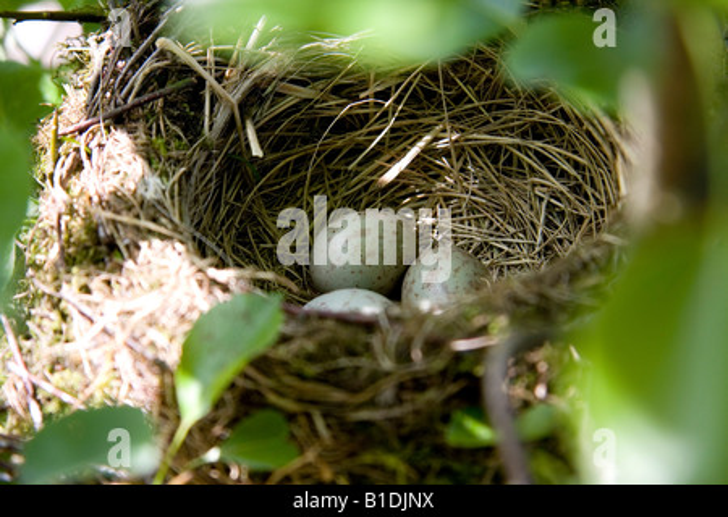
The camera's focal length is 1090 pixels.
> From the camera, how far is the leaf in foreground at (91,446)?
22.9 cm
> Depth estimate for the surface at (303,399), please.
24.9 cm
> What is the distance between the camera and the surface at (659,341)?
14.7 cm
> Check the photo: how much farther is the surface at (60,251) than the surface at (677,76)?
15.8 cm
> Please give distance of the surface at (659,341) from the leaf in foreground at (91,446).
13.1 cm
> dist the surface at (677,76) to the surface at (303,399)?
13.3 cm
